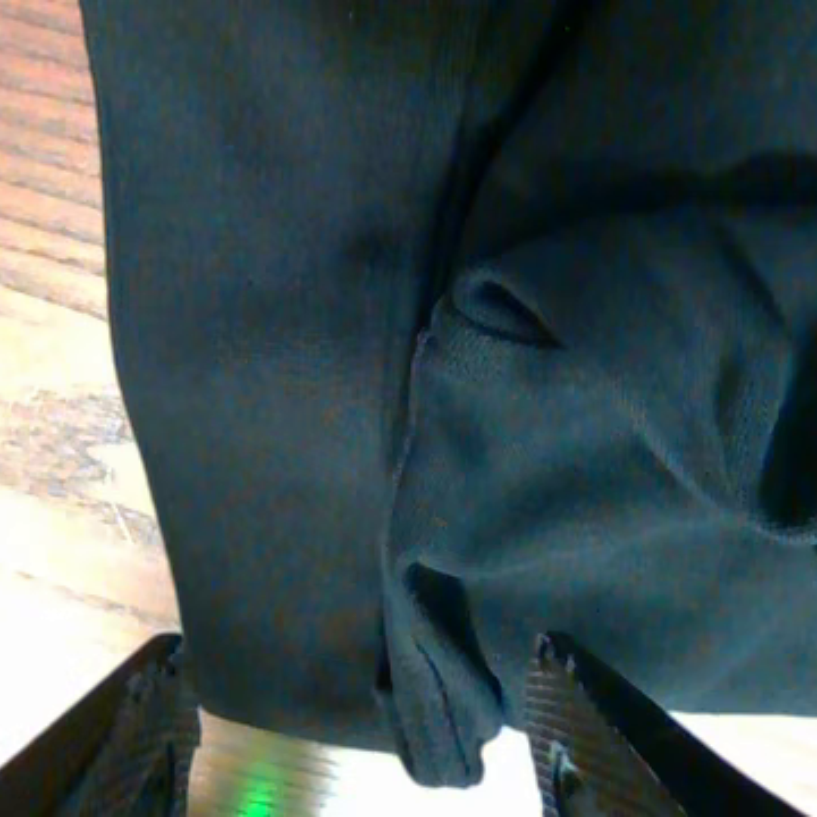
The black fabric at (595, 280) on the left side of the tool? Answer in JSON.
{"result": false}
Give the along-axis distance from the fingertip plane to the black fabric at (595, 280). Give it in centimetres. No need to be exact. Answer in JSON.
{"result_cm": 5}
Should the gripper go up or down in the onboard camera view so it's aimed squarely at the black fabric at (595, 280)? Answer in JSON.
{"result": "up"}
